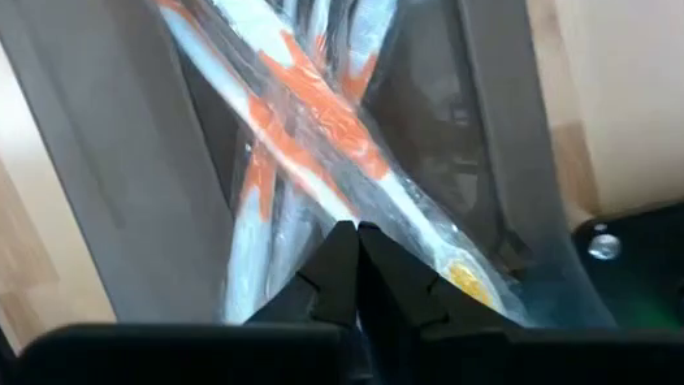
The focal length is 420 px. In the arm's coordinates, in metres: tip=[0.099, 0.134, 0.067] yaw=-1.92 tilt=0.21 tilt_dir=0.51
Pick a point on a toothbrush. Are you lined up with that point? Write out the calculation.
Toothbrush: pixel (256, 24)
Going straight down, the gripper lands at: (365, 198)
Offset right in the image ≈ -0.041 m
Offset up in the image ≈ 0.059 m
Image right, in the arm's axes = (cos(yaw), sin(yaw)) = (cos(-1.92), sin(-1.92)) = (-0.342, -0.940)
Image up, in the arm's axes = (-sin(yaw), cos(yaw)) = (0.940, -0.342)
Move = offset right × image right + offset up × image up = -0.041 × (-0.342, -0.940) + 0.059 × (0.940, -0.342) = (0.069, 0.018) m
New position = tip + move = (0.099, 0.134) + (0.069, 0.018) = (0.168, 0.152) m
Length of the move = √(0.069² + 0.018²) = 0.071 m
Lined up (within 0.02 m)? 0.071 ≥ 0.02, so no
